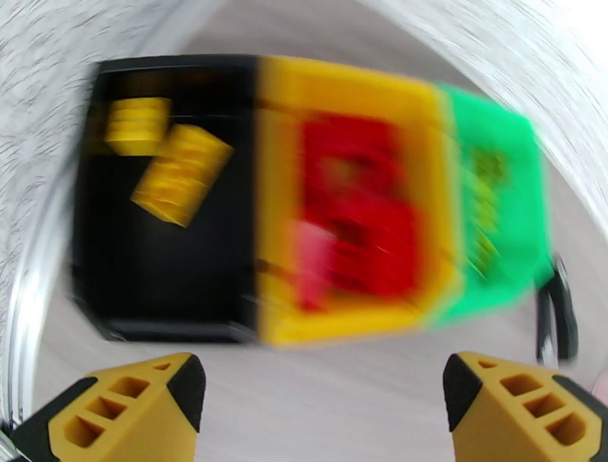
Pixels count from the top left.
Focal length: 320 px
Query: which one closer to camera, the spot at pixel (521, 341) or the spot at pixel (47, 151)?
[A] the spot at pixel (521, 341)
[B] the spot at pixel (47, 151)
Result: [B] the spot at pixel (47, 151)
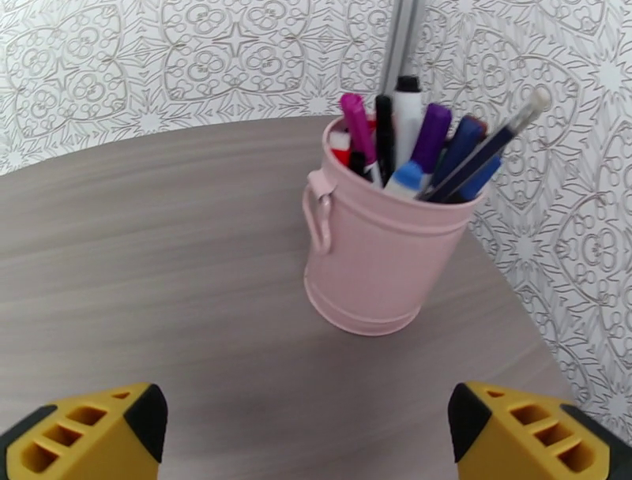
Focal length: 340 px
Query: which one closer to camera, the spot at pixel (437, 168) or the spot at pixel (156, 336)?
[A] the spot at pixel (156, 336)
[B] the spot at pixel (437, 168)
Result: [B] the spot at pixel (437, 168)
